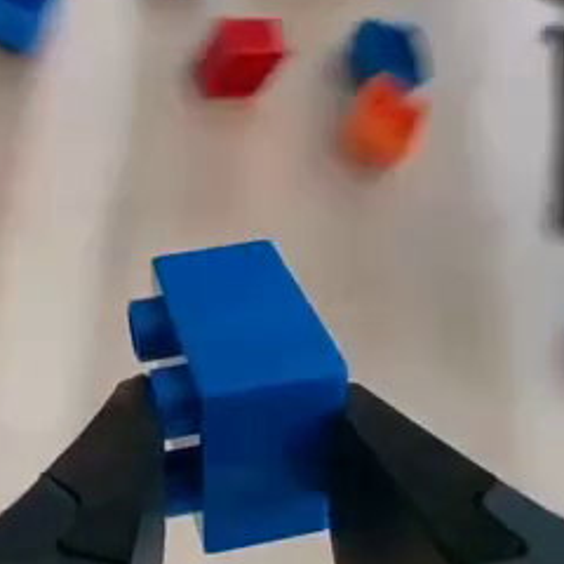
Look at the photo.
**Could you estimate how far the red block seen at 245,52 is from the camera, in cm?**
32.4 cm

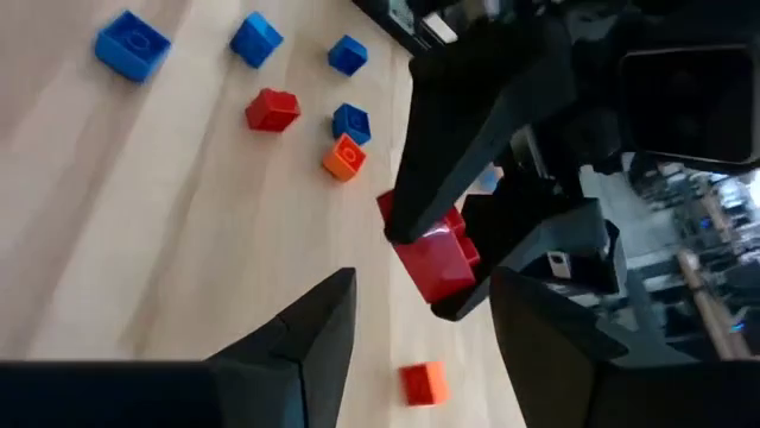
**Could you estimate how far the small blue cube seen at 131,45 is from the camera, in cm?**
24.3 cm

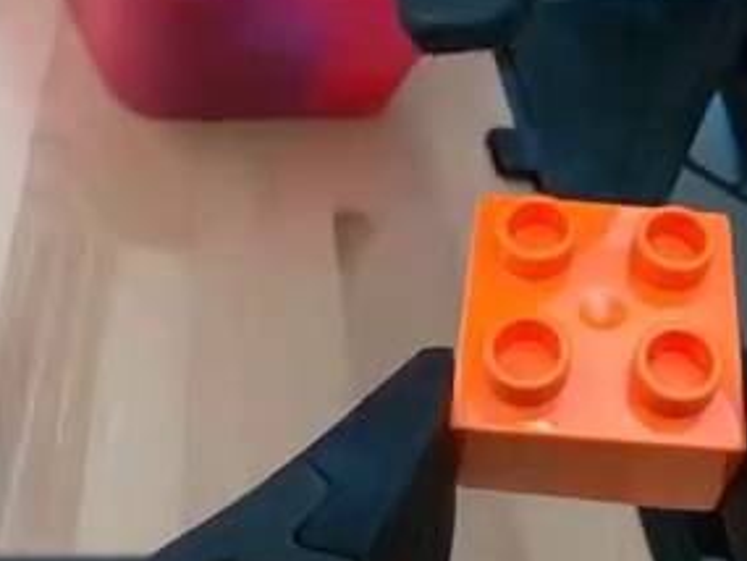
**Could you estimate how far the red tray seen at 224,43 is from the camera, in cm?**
26.9 cm

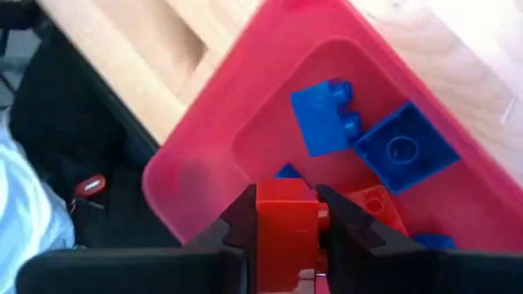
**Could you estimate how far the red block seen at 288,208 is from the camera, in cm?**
7.8 cm

